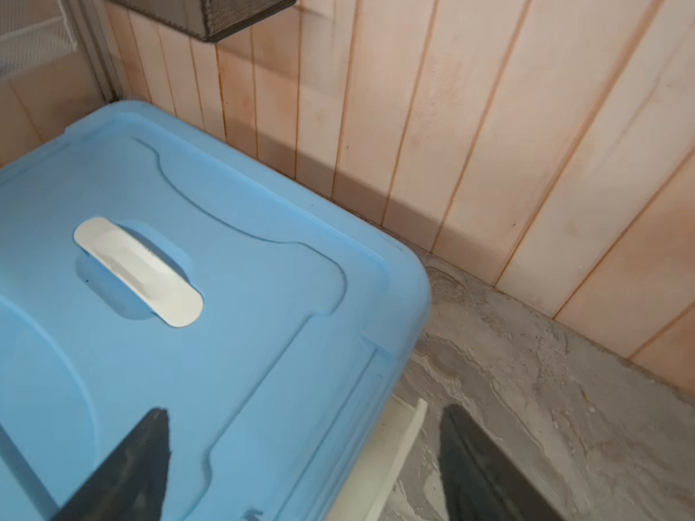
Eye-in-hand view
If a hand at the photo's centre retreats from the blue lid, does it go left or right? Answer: right
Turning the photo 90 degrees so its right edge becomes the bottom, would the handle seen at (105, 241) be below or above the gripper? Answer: above
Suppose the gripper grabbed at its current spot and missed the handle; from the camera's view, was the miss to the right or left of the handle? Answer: right
